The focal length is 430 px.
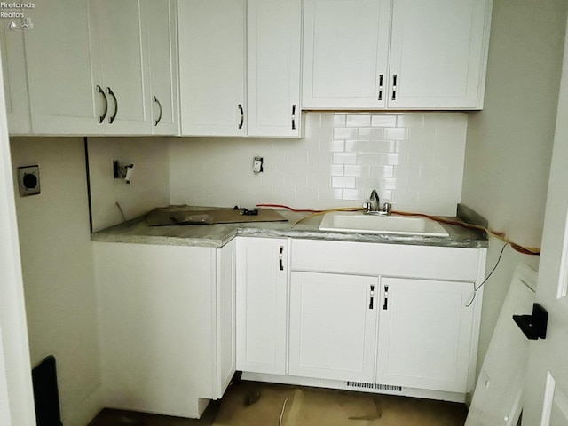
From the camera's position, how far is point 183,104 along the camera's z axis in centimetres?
236

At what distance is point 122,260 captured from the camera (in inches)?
80.2

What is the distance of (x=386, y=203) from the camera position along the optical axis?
8.52 ft

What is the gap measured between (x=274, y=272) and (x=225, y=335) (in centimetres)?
40

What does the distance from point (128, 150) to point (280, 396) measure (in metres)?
1.58

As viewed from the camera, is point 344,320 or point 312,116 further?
point 312,116

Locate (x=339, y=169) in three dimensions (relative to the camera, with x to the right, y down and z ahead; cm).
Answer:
(35, -28, 267)

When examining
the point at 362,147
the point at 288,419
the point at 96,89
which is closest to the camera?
the point at 96,89

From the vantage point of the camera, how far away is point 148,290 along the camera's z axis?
6.68 feet

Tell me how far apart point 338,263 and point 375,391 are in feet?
2.60

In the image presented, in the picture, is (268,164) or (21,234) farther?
(268,164)

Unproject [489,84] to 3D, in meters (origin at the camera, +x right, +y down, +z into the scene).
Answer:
(1.00, -0.63, 2.08)

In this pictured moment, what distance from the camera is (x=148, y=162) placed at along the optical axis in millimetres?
2570

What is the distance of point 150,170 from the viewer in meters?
2.60

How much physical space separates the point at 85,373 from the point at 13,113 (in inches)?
53.9

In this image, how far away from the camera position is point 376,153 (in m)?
2.61

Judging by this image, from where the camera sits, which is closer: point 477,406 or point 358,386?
point 477,406

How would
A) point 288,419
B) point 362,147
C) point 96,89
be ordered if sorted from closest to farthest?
point 96,89 → point 288,419 → point 362,147

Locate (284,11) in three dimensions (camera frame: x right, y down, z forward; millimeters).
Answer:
(2, -1051, 2229)

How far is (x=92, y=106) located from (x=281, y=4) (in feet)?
3.95

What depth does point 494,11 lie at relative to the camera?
2.05m

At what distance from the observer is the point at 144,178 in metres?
2.53

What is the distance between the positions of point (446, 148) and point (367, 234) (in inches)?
33.8
